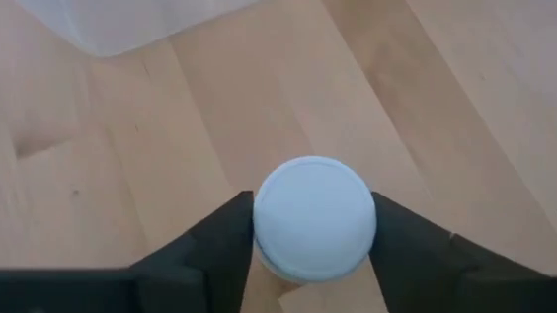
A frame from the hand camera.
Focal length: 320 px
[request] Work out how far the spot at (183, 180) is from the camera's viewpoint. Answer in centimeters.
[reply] ~16.1 cm
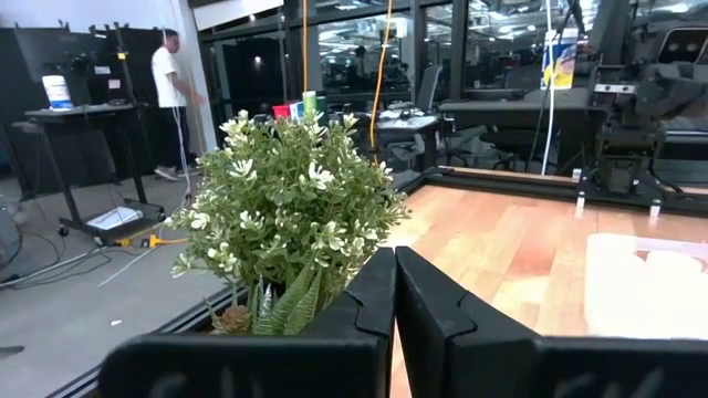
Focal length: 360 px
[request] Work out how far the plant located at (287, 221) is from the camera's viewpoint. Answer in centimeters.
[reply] ~25.3 cm
